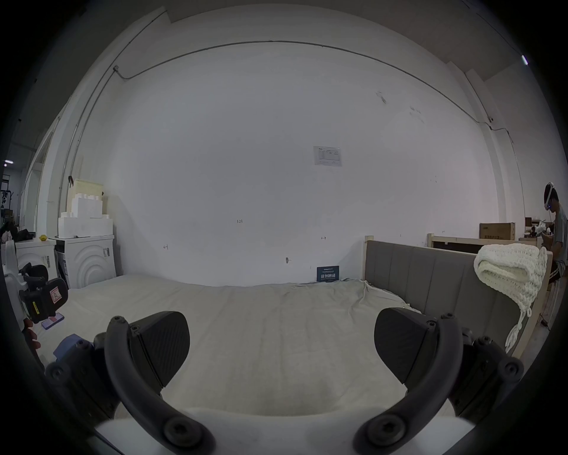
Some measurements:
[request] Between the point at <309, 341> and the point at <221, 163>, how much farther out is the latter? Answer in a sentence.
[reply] The point at <221, 163> sits 66.8 cm further back.
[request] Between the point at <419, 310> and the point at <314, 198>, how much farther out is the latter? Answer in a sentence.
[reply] The point at <314, 198> sits 71.0 cm further back.
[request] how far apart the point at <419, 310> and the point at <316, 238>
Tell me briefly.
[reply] Looks like 83.7 cm.
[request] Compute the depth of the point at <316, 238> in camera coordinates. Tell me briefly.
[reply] Looks like 121.8 cm.
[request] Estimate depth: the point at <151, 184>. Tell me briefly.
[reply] Roughly 113.4 cm from the viewpoint.
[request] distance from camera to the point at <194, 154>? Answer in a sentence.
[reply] Its depth is about 115.9 cm.
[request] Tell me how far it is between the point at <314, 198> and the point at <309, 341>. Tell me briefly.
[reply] About 95.7 cm apart.
